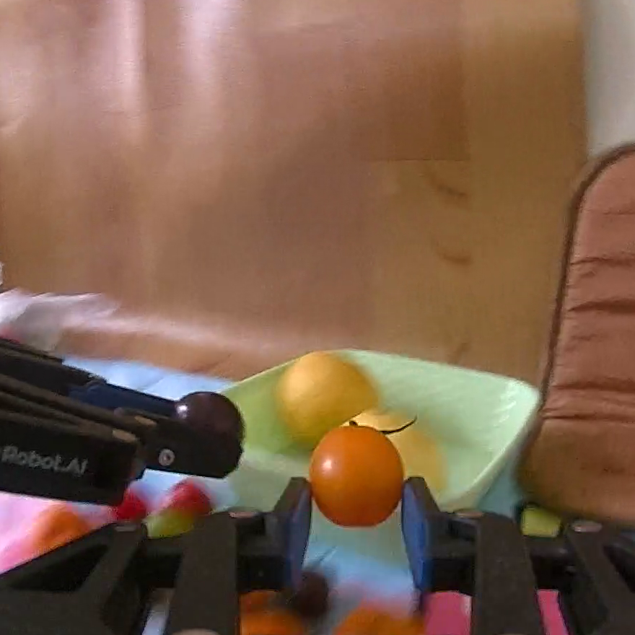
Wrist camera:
How broad is the small orange tomato @ (356, 467)? -> 2.6 cm.
Estimate depth: the pale green basket. -> 35.4 cm.
